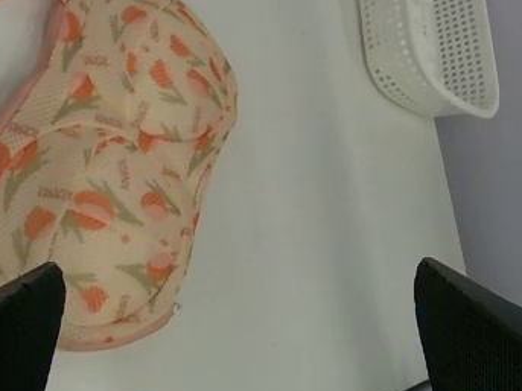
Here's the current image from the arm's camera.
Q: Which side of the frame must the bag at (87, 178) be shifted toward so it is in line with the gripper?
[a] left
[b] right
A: [b]
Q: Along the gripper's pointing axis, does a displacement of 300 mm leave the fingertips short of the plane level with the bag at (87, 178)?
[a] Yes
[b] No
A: [b]
